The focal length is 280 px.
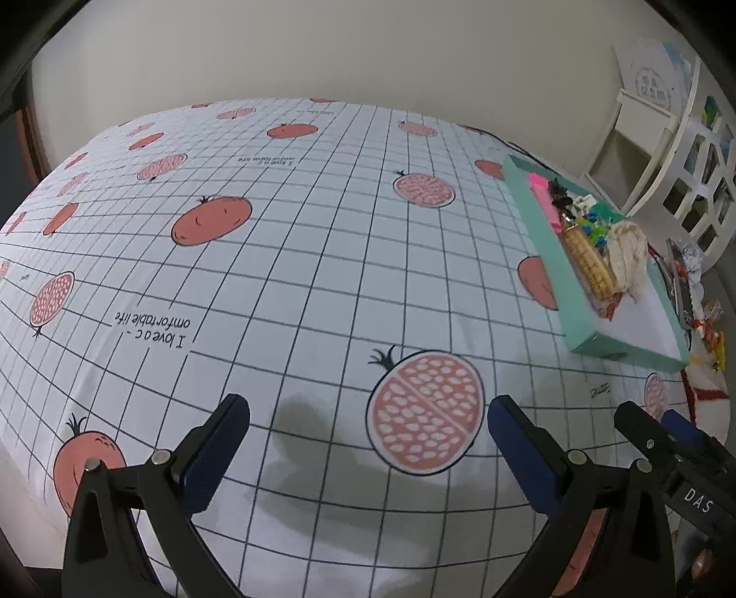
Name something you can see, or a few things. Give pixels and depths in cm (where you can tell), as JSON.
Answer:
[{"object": "tablecloth", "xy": [275, 257], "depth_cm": 17.0}, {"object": "shallow teal box", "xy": [547, 257], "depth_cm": 20.2}, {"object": "cream knitted cloth", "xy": [625, 257]}, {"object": "packaged corn cob", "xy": [588, 264], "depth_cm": 17.8}]

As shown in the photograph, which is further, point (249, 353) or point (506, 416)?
point (249, 353)

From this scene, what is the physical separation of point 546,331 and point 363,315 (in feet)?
0.42

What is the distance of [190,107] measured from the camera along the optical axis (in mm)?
389

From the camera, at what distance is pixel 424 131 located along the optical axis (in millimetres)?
358

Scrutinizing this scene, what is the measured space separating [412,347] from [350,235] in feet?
0.30

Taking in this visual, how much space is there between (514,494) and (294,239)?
20.1cm

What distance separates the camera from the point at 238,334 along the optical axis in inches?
5.42

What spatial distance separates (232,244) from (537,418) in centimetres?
21.9

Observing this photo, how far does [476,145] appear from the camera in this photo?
36.4 centimetres

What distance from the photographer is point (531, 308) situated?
17.8 centimetres

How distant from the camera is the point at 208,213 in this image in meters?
0.19

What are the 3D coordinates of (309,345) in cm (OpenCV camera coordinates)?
(-2.9, 1.5, 14.0)

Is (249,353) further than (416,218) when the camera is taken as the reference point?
No

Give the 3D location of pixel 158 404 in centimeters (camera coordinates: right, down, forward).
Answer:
(-10.4, 4.4, 10.8)

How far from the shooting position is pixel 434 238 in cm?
20.2

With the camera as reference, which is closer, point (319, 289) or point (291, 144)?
point (319, 289)

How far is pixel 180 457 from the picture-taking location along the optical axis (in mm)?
62
